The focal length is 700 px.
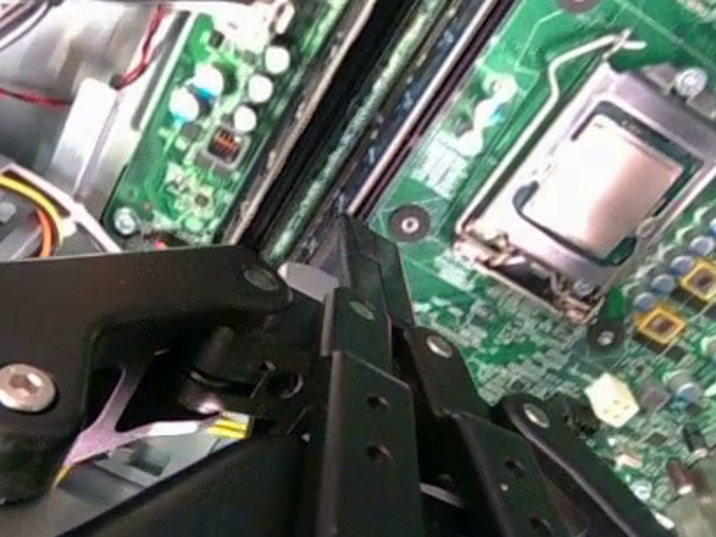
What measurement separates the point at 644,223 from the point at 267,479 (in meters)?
0.158

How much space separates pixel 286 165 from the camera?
195 millimetres

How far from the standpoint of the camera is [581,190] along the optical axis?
0.656ft

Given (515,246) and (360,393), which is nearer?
(360,393)

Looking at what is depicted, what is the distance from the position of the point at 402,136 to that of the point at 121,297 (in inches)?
4.60

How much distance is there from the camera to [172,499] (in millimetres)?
72

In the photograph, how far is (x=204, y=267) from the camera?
11.3 cm

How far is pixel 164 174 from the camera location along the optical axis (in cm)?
20.3

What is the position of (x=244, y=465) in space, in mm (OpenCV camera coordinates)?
(-14, 24, 82)

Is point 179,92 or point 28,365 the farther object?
point 179,92

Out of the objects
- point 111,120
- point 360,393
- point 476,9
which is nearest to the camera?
point 360,393

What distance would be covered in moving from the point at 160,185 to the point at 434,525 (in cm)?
14.6

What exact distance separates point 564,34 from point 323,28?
6.2cm

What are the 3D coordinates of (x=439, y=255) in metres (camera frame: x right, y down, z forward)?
(0.025, -0.004, 0.216)

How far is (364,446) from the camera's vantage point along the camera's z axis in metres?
0.084

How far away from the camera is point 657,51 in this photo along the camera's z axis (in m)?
0.187

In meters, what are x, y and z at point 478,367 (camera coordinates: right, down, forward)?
(0.040, 0.033, 0.235)

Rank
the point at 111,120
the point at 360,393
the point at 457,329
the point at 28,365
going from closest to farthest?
the point at 28,365, the point at 360,393, the point at 111,120, the point at 457,329

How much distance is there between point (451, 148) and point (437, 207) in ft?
0.060

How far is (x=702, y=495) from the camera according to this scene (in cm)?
25.0

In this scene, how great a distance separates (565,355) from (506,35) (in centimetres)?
10.5

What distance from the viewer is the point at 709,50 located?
18.8 cm

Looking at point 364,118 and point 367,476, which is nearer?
point 367,476
